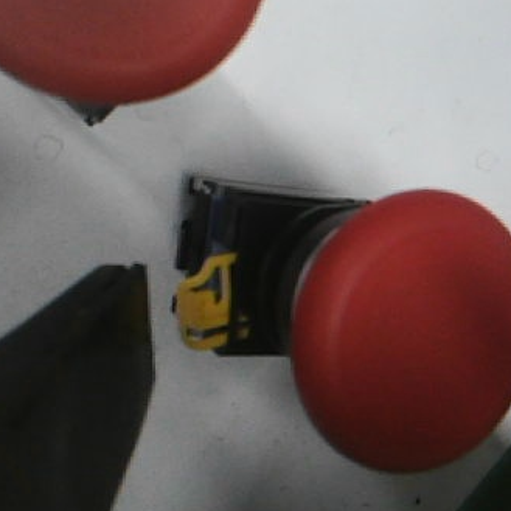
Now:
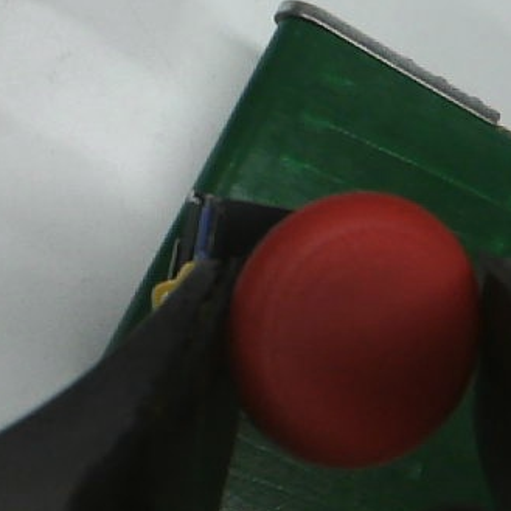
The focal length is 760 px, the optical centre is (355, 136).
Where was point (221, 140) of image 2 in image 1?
out of view
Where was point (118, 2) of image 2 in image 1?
hidden
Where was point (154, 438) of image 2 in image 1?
on the gripper
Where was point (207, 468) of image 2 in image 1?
on the gripper
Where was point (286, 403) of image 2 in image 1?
on the gripper
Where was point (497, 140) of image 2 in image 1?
out of view
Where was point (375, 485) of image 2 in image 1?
out of view
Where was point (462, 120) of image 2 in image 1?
out of view
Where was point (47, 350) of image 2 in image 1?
out of view
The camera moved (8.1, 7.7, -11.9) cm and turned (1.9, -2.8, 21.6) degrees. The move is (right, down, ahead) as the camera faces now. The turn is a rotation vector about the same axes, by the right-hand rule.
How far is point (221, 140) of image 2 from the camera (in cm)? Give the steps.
Match in image 1: out of view, so can't triangulate
Depth by eye ≈ 23.3 cm
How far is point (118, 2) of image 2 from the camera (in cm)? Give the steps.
Match in image 1: hidden, so can't triangulate
Depth by eye ≈ 29.0 cm
